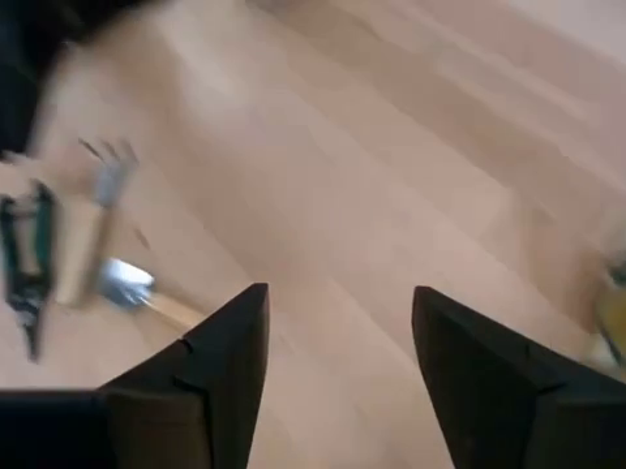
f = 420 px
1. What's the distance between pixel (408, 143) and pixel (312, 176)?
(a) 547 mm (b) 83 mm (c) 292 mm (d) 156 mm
b
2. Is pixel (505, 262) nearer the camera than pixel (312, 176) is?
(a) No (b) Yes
b
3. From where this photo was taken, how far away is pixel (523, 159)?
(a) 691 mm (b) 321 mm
b
